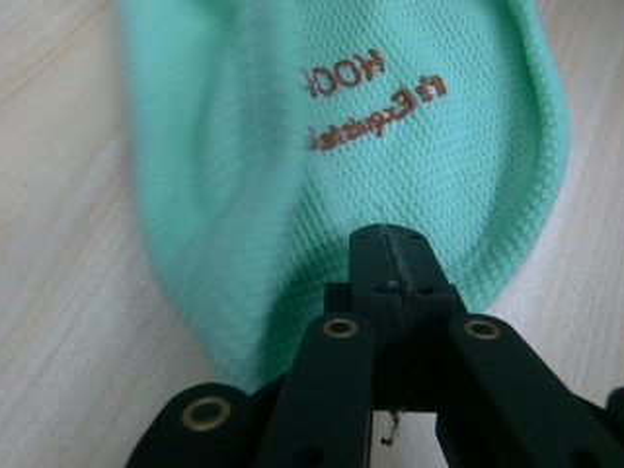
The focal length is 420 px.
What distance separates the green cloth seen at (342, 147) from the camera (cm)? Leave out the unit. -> 11.9
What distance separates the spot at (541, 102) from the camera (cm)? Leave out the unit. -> 12.3
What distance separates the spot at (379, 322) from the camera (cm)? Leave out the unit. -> 7.5
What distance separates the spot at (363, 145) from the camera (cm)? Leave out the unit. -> 11.9
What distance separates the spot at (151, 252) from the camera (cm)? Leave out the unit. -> 11.2
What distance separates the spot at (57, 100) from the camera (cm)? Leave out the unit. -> 12.2
